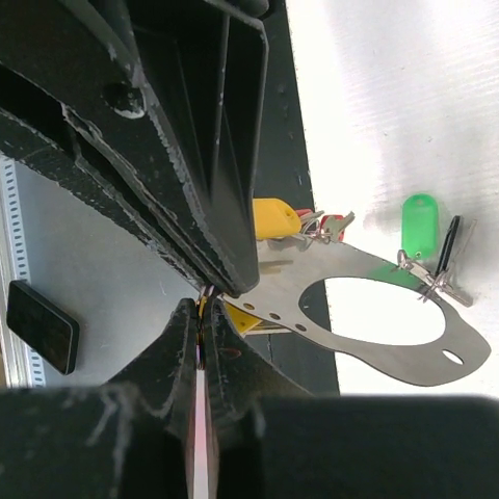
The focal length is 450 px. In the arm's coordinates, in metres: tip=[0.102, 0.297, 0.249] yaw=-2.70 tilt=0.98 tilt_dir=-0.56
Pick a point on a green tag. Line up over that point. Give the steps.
Green tag: pixel (420, 220)
Spot straight below the gripper: (397, 251)
Offset right in the picture ≈ 0.015 m
Offset up in the picture ≈ 0.023 m
Picture right, in the arm's axes = (cos(yaw), sin(yaw)) = (cos(-2.70), sin(-2.70)) = (-0.904, -0.427)
Picture up, in the arm's axes = (-sin(yaw), cos(yaw)) = (0.427, -0.904)
Move = offset right × picture right + offset up × picture up = 0.015 × (-0.904, -0.427) + 0.023 × (0.427, -0.904) = (-0.004, -0.027) m
Target = tip + move = (0.102, 0.297) + (-0.004, -0.027) = (0.098, 0.270) m
Length of the move = √((-0.004)² + (-0.027)²) = 0.027 m
Lined up before the move (within 0.02 m)? 0.027 ≥ 0.02, so no
